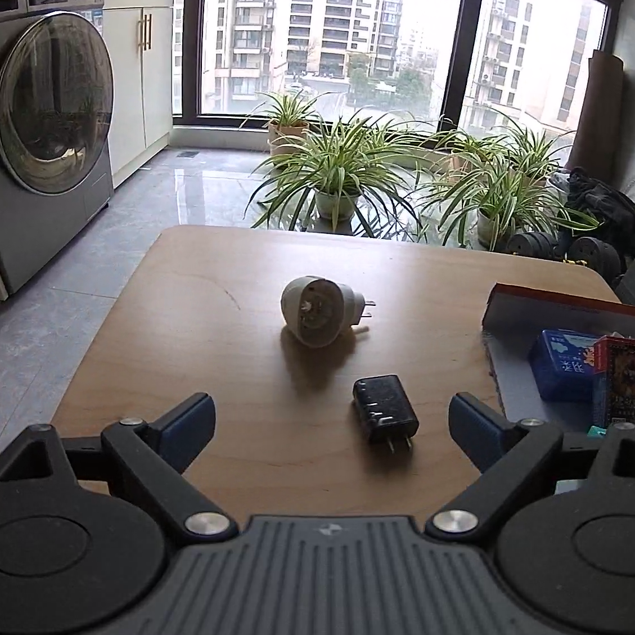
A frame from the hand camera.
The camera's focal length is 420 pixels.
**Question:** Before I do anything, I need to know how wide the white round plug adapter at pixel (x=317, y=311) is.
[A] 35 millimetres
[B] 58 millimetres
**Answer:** [B] 58 millimetres

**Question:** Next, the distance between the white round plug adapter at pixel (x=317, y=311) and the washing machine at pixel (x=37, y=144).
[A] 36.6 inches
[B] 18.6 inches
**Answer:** [A] 36.6 inches

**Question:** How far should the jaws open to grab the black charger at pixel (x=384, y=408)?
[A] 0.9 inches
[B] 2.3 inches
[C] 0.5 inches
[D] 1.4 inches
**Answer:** [D] 1.4 inches

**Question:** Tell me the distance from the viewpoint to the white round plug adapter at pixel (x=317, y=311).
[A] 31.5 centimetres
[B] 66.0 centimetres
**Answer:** [A] 31.5 centimetres

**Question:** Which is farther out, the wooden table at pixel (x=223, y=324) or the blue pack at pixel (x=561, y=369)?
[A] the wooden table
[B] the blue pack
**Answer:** [A] the wooden table

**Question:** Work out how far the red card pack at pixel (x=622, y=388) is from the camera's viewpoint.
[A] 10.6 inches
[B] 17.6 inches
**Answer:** [A] 10.6 inches

